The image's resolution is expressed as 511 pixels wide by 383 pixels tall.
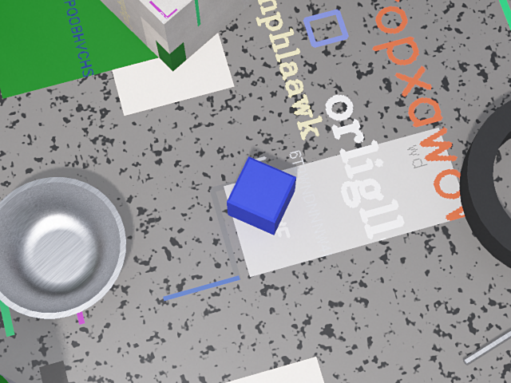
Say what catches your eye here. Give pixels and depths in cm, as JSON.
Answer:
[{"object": "bowl", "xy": [58, 247], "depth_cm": 59.0}]

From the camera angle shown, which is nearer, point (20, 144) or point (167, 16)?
point (167, 16)

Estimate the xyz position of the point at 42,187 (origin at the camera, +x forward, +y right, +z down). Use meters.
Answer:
(0.582, -0.116, -0.002)

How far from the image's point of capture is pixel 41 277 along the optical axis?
23.04 inches

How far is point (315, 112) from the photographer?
2.027 feet

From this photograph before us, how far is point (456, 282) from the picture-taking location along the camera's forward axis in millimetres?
587

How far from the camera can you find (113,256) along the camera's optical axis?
1.894 ft

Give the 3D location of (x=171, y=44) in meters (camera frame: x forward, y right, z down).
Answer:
(0.593, -0.047, -0.082)

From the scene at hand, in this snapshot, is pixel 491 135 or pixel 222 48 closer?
pixel 491 135

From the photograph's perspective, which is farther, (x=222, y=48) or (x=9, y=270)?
(x=222, y=48)

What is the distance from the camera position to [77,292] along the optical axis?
580mm

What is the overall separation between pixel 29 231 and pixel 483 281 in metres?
0.252

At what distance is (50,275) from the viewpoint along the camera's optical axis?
58.5 centimetres

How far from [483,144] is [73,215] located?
0.230 metres

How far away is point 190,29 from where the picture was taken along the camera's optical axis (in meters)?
0.598

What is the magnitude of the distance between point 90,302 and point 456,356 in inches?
7.77

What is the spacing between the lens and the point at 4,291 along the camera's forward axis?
56.5 cm

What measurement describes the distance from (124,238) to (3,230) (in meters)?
0.068
